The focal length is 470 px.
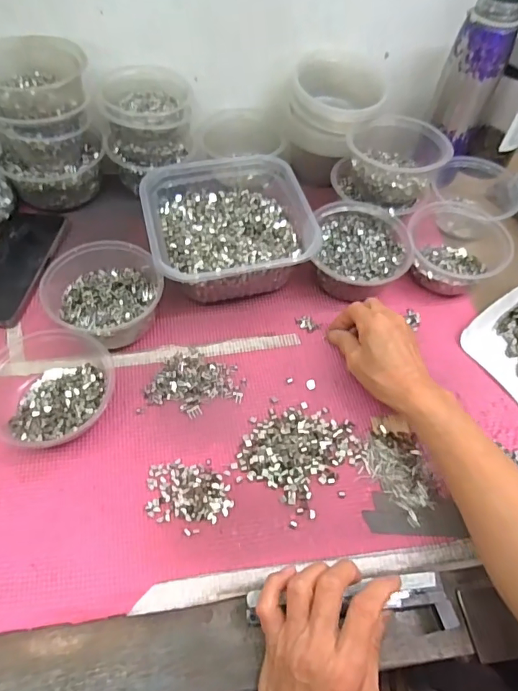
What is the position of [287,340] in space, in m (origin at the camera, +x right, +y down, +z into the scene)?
(0.030, -0.005, 0.499)

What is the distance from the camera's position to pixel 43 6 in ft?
1.682

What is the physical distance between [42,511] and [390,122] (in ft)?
1.789

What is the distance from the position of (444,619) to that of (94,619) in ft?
0.862

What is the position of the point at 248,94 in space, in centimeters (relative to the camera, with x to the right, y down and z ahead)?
(-1.4, -33.5, 62.6)

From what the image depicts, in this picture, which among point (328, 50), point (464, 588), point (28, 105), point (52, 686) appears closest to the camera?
point (52, 686)

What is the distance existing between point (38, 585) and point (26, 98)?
48.3 centimetres

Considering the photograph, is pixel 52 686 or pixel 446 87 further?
pixel 446 87

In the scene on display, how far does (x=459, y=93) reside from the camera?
1.885 ft

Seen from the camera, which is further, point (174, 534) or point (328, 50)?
point (328, 50)

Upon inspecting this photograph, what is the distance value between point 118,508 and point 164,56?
0.526 m

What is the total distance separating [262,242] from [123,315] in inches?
6.92

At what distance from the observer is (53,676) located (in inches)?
13.54

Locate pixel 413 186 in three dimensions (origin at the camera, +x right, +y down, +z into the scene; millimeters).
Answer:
(174, -180, 530)

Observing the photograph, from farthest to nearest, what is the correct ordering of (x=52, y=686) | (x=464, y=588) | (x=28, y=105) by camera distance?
(x=28, y=105) > (x=464, y=588) > (x=52, y=686)

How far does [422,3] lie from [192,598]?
684 millimetres

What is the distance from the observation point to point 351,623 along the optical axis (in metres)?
0.313

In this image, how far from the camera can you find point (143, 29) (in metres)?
0.554

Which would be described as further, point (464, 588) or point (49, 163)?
point (49, 163)

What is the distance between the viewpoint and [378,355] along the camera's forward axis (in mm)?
418

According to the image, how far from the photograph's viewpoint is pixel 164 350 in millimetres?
485

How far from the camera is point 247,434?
43.7 centimetres

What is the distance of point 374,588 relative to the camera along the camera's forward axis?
1.075 ft
